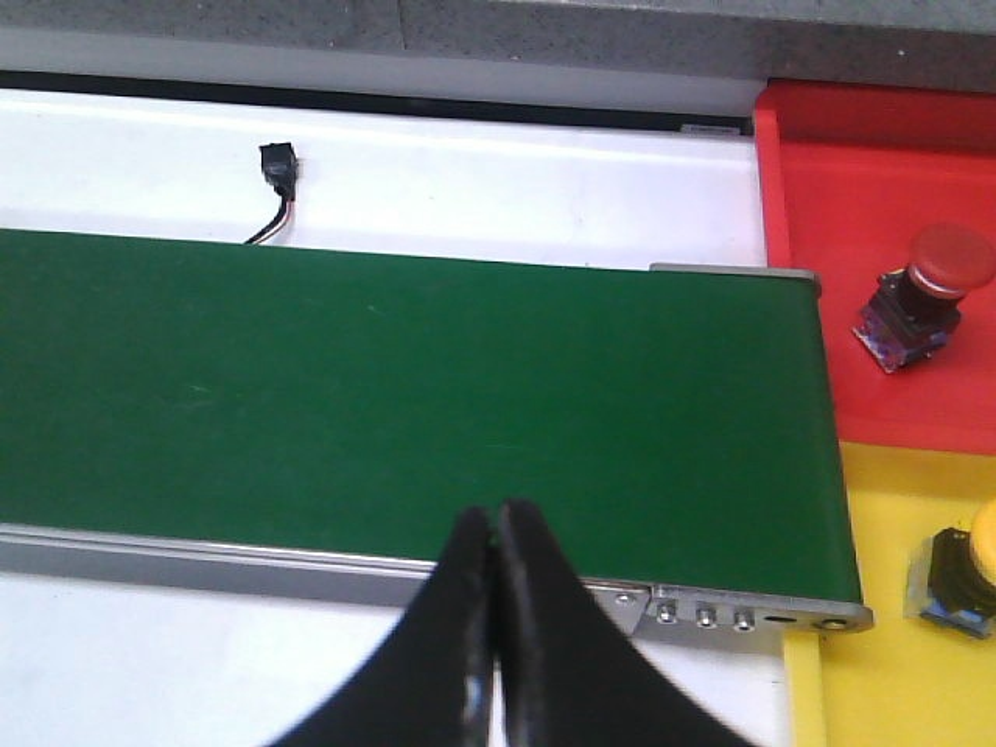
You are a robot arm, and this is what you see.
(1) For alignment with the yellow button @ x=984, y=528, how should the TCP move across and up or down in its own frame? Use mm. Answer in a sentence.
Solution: Move 178 millimetres right and 90 millimetres down.
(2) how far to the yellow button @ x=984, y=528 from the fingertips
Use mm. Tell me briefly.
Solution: 250 millimetres from the fingertips.
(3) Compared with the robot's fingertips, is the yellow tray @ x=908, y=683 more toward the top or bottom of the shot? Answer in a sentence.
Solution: The yellow tray @ x=908, y=683 is closer to the bottom edge than the robot's fingertips.
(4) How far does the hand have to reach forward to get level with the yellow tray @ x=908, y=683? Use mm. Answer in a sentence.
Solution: The yellow tray @ x=908, y=683 is 159 millimetres ahead.
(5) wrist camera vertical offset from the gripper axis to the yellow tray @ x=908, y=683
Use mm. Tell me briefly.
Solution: Should be 172 millimetres down.
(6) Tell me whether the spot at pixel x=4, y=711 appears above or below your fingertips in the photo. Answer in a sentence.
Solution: The spot at pixel x=4, y=711 appears below the fingertips in the photo.
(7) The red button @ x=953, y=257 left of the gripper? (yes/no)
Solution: no
